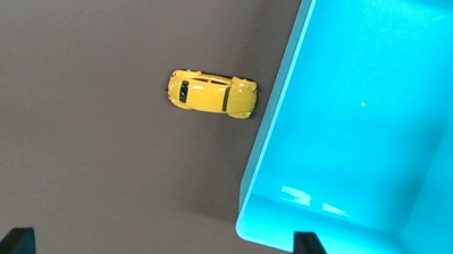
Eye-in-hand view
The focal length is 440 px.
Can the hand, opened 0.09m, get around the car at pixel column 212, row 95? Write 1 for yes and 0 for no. 1
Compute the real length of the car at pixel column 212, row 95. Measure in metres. 0.105m
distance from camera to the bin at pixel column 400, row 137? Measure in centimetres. 54.5cm
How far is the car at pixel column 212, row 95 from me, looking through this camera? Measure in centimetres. 50.7cm
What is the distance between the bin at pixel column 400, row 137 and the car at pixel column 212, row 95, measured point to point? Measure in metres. 0.244m
